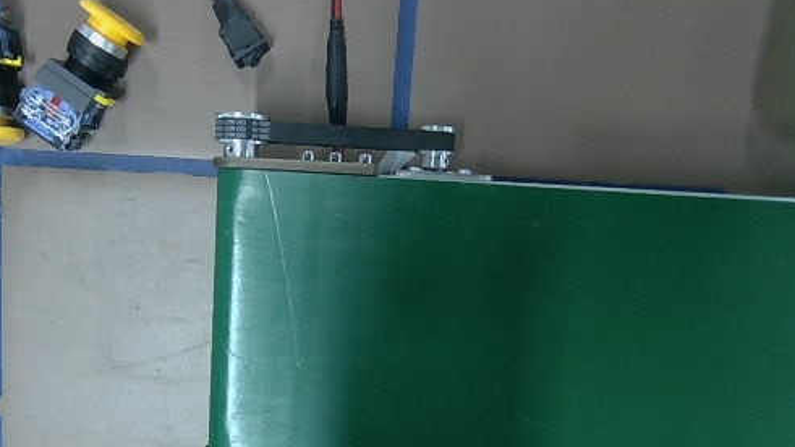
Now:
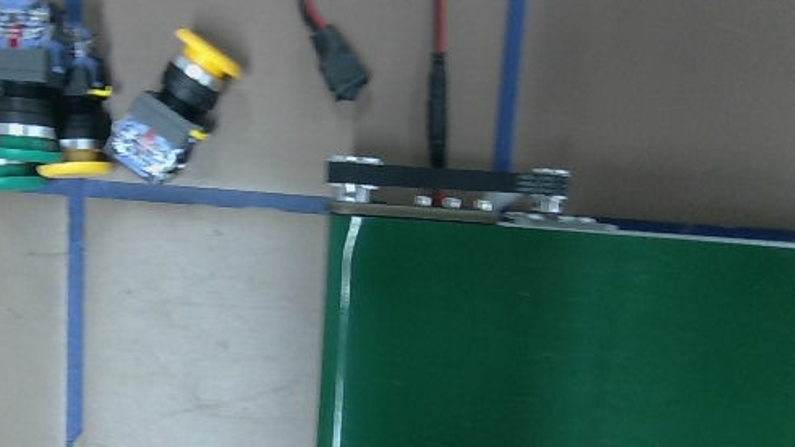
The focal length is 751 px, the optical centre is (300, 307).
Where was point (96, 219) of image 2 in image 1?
[12, 186]
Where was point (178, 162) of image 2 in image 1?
[86, 128]
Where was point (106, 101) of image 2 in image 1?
[19, 71]
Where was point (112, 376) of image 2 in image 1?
[30, 339]
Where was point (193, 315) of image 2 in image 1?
[107, 277]
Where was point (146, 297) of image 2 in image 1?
[61, 261]
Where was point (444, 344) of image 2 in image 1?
[331, 293]
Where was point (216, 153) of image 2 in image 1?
[125, 120]
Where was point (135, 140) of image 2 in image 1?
[42, 105]
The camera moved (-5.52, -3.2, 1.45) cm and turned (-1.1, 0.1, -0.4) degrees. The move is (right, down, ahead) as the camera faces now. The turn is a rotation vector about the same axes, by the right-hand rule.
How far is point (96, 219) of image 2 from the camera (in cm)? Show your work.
Same point in image 1: (12, 186)
Lens distortion: small
With the camera's turn undone = (12, 186) rotated by (1.1, -0.1, 0.4) degrees = (10, 169)
Shift in x = 10 - 96 = -86 px
Pixels from centre = 10 - 300 = -290 px
Depth = (focal length * move right - pixels from centre * move ahead) / shift = (751 * (-5.52) - (-290) * 1.45) / (-86) = (-4145.52 - (-420.5)) / (-86) = -3725.02 / (-86) = 43.3 cm
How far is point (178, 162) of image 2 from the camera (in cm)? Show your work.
Same point in image 1: (86, 128)
Lens distortion: small
With the camera's turn undone = (86, 128) rotated by (1.1, -0.1, 0.4) degrees = (85, 111)
Shift in x = 85 - 178 = -93 px
Pixels from centre = 85 - 300 = -215 px
Depth = (focal length * move right - pixels from centre * move ahead) / shift = (751 * (-5.52) - (-215) * 1.45) / (-93) = (-4145.52 - (-311.75)) / (-93) = -3833.77 / (-93) = 41.2 cm
